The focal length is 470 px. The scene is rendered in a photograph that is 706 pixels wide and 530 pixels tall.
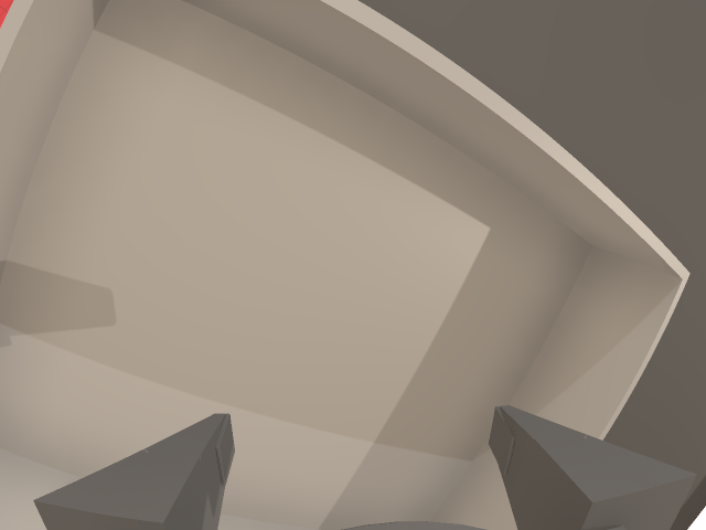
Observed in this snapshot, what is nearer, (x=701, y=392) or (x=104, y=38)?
(x=104, y=38)

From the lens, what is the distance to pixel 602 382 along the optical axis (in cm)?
21.4

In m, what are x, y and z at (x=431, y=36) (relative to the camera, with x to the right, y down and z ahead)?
(0.037, -0.101, 0.190)

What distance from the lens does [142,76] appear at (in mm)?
152

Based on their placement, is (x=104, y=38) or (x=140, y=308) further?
(x=140, y=308)

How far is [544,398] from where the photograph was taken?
243 mm

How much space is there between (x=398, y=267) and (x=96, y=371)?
14.2 centimetres

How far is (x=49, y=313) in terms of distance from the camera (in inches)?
6.40

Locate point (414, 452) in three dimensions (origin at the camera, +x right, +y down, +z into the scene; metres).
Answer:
(0.036, 0.105, 0.248)

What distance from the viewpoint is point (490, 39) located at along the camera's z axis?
0.20 metres

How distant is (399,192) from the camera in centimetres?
20.1

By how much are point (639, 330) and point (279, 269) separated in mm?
180

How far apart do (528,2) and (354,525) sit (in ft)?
1.00

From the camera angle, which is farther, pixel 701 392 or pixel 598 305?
pixel 701 392

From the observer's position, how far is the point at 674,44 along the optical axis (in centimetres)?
24.5

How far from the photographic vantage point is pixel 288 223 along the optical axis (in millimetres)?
188

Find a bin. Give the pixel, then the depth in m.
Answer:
(261,268), 0.189 m

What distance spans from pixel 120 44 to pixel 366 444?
0.22m
